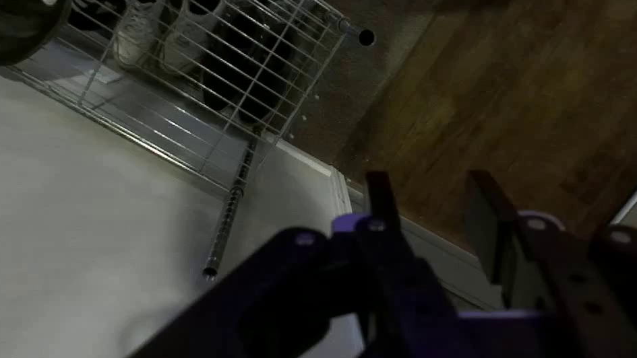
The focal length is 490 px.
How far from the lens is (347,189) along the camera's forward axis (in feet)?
5.066

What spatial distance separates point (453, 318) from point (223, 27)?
4.068 ft

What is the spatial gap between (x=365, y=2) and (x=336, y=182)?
0.546m

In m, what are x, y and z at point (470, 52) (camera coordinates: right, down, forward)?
(0.468, -0.391, 1.485)

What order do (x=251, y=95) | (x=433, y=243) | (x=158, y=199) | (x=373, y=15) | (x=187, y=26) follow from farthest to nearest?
(x=433, y=243), (x=373, y=15), (x=251, y=95), (x=187, y=26), (x=158, y=199)

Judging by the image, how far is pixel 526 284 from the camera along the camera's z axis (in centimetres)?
11.6

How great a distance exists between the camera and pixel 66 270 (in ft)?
2.003

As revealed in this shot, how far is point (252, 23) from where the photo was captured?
1226mm

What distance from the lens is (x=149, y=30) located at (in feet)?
3.929

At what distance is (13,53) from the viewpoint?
2.744ft

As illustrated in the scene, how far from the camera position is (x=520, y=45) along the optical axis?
148.2cm

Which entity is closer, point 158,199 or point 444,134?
point 158,199

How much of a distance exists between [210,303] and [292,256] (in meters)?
0.022

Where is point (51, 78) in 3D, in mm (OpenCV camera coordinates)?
(-540, -205, 1025)

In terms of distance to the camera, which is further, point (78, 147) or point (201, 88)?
point (201, 88)

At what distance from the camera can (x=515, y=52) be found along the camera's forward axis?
4.886 ft

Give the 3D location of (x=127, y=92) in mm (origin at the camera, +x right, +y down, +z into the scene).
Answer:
(-447, -205, 1180)

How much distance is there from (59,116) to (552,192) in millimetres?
1494

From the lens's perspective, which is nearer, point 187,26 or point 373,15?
point 187,26

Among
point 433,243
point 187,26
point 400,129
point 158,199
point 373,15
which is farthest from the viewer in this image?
point 433,243

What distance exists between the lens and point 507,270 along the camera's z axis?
135 mm

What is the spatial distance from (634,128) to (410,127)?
2.482ft

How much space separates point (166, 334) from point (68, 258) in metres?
0.610
